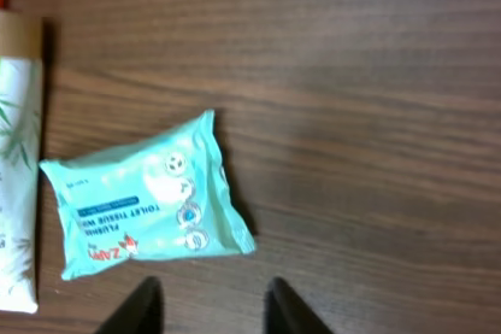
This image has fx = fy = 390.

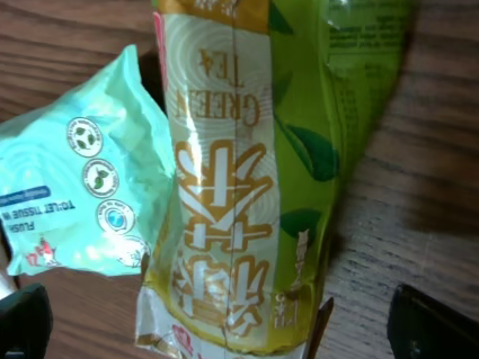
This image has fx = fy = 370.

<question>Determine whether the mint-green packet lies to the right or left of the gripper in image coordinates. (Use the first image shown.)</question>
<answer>left</answer>
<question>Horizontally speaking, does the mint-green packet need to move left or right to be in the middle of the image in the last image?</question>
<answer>right</answer>
